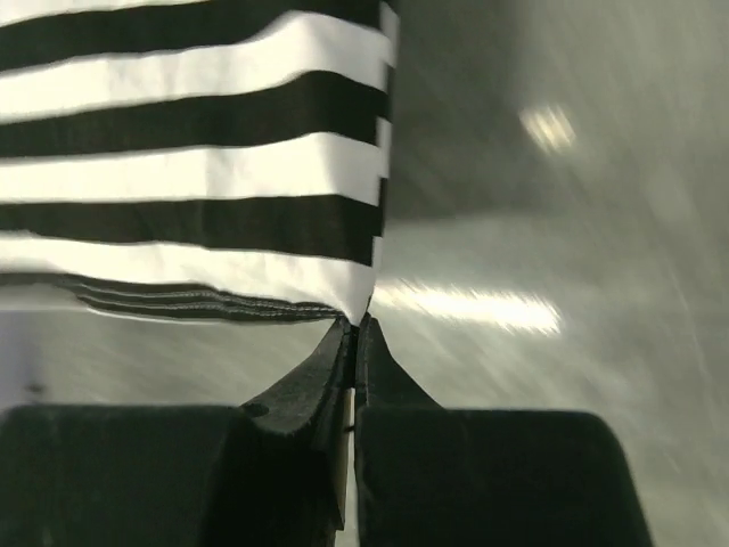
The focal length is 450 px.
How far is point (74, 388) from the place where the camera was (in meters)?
0.64

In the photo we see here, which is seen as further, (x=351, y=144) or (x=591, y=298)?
(x=591, y=298)

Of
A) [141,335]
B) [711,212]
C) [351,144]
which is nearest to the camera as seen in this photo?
[351,144]

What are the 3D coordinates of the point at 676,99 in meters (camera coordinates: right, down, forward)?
(0.127, -0.072, 0.186)

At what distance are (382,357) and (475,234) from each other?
0.16m

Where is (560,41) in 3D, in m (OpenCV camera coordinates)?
(0.088, -0.108, 0.208)

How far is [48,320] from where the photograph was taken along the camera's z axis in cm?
66.0

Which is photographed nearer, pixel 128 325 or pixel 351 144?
pixel 351 144

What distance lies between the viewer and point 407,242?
274mm

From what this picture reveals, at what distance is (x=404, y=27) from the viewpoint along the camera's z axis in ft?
0.82

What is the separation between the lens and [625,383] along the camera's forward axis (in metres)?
0.21

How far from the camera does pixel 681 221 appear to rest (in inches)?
7.53

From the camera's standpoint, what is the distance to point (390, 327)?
0.29 m

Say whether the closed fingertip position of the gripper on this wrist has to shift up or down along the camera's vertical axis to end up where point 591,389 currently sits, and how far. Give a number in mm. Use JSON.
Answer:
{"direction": "down", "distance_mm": 41}

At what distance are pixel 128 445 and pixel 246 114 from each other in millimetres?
159

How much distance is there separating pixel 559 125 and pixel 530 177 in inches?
1.07

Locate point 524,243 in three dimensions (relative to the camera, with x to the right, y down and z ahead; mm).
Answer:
(78, -15, 232)

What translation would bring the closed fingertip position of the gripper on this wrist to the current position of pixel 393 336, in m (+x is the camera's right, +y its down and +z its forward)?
(0.018, 0.024, 0.141)

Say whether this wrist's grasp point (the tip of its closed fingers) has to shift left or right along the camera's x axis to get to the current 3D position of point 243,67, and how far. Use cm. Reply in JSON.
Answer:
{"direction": "left", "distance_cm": 4.5}

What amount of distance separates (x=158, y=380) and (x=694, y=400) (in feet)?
1.57

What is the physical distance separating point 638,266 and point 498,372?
92mm

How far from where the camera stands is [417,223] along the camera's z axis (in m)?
0.27

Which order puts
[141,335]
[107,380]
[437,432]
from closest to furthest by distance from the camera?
[437,432], [141,335], [107,380]

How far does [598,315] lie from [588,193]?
0.06m

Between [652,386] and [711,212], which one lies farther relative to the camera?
[652,386]

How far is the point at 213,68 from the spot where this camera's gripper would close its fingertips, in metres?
0.12

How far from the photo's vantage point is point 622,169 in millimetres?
201
